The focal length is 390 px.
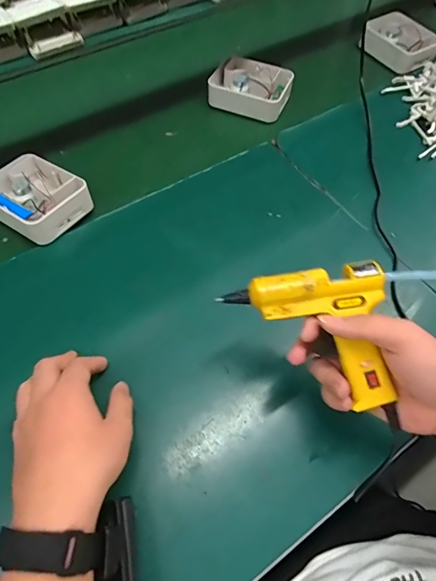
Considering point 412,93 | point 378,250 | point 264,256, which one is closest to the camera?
point 378,250

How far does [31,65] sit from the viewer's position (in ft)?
2.441

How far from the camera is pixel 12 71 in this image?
29.13 inches

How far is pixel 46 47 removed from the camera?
0.726 metres

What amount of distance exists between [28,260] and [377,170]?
54.1 cm

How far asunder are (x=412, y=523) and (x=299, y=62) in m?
0.938

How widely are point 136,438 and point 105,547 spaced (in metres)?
0.291

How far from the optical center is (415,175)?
0.595 meters

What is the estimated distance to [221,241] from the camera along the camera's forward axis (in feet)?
2.010

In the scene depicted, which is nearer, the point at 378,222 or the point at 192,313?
the point at 378,222

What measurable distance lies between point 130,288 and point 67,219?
0.159 m

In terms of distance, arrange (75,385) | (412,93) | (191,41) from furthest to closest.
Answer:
(191,41)
(412,93)
(75,385)

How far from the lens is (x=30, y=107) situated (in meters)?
0.792

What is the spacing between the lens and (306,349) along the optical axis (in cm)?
34.7

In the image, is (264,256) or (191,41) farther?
(191,41)

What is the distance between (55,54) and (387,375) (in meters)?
0.797

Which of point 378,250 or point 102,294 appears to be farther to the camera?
point 102,294

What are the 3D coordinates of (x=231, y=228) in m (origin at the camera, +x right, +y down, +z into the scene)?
(0.021, -0.096, 0.603)

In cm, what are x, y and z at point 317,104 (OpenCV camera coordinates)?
(24.0, -44.8, 94.1)

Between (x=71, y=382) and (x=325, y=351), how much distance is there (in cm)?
22.4

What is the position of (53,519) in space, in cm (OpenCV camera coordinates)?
(-11.2, 15.6, 26.7)

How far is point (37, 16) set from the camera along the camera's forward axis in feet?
2.365

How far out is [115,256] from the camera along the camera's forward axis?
62.5 cm
